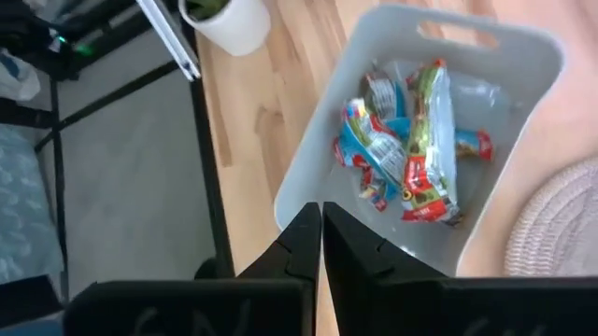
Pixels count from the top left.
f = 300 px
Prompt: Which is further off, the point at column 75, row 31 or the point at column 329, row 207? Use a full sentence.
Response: Of the point at column 75, row 31 and the point at column 329, row 207, the one with the larger depth is the point at column 75, row 31.

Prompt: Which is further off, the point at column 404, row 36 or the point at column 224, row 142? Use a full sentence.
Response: Of the point at column 404, row 36 and the point at column 224, row 142, the one with the larger depth is the point at column 224, row 142.

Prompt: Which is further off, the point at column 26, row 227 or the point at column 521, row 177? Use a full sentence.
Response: Of the point at column 26, row 227 and the point at column 521, row 177, the one with the larger depth is the point at column 26, row 227.

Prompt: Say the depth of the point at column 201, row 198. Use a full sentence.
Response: The camera sees the point at column 201, row 198 at a depth of 1.384 metres.

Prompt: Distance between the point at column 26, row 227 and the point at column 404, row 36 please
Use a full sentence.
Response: The distance from the point at column 26, row 227 to the point at column 404, row 36 is 2.107 metres.

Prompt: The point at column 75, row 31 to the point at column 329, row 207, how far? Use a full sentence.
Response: Measured in 3D, the distance from the point at column 75, row 31 to the point at column 329, row 207 is 0.557 metres.

